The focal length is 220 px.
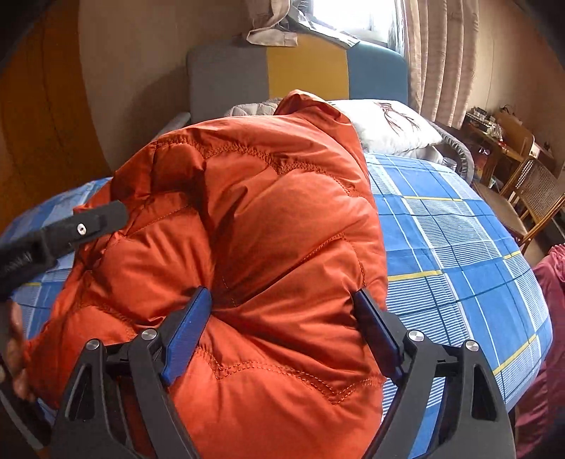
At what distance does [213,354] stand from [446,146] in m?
1.141

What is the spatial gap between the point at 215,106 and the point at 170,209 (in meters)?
0.992

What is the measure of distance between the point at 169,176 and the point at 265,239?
7.7 cm

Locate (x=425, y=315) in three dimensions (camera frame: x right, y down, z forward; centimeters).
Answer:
(15.9, 8.9, 19.2)

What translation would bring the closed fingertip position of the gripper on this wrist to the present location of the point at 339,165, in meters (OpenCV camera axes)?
(0.037, -0.083, 0.007)

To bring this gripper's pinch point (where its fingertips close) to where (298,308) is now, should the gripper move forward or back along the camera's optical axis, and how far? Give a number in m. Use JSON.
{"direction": "back", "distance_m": 0.030}

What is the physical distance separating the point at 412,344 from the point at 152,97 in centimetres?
163.0

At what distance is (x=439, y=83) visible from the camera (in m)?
0.845

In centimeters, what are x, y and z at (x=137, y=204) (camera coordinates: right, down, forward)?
(-9.4, -2.0, 12.0)

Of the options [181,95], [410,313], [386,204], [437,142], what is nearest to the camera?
[410,313]

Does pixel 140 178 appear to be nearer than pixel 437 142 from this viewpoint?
Yes

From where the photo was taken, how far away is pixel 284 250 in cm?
11.0

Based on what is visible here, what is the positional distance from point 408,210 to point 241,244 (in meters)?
0.316

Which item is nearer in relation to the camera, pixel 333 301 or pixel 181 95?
pixel 333 301

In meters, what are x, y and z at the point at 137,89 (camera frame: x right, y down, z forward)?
(-0.966, -0.972, 0.963)

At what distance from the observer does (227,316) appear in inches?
4.22

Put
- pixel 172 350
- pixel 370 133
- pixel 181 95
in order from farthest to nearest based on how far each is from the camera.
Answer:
1. pixel 181 95
2. pixel 370 133
3. pixel 172 350

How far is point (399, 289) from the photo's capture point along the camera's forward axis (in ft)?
0.723

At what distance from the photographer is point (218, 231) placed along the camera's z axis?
121 millimetres

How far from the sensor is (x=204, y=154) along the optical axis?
0.128 meters

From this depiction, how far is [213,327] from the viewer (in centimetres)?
10.3

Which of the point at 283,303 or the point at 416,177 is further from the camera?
the point at 416,177

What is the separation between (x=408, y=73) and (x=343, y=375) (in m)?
1.408

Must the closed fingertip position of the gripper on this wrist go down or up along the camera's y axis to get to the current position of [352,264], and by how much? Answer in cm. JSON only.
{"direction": "up", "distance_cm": 2.1}

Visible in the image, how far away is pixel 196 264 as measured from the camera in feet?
0.379

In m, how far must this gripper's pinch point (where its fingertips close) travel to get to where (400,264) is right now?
0.188

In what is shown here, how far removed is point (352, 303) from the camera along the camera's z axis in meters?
0.102
